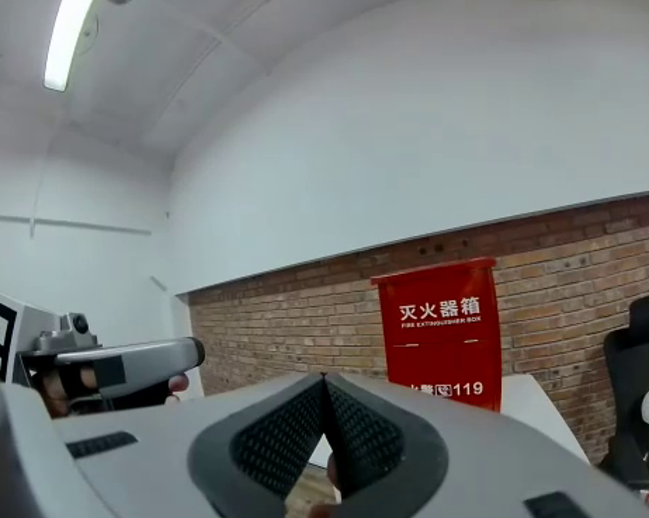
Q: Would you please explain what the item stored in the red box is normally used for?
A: A fire extinguisher is normally used for putting out small fires.
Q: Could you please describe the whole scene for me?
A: The view looks up at an indoor space with high white walls, a white ceiling and a section of brick along the lower part of the wall. A red fire extinguisher box with white lettering stands in front of the bricks, with part of a black chair at the right. Grey and black gripper jaws fill the foreground, and a hand is holding a grey device at the left.
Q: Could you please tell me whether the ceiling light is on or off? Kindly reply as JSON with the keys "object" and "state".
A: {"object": "ceiling light", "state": "on"}
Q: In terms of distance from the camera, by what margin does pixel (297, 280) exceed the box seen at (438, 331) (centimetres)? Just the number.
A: 77
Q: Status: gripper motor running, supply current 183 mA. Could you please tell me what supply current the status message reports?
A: 183 mA
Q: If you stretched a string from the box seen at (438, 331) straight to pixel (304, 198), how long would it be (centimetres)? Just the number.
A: 93
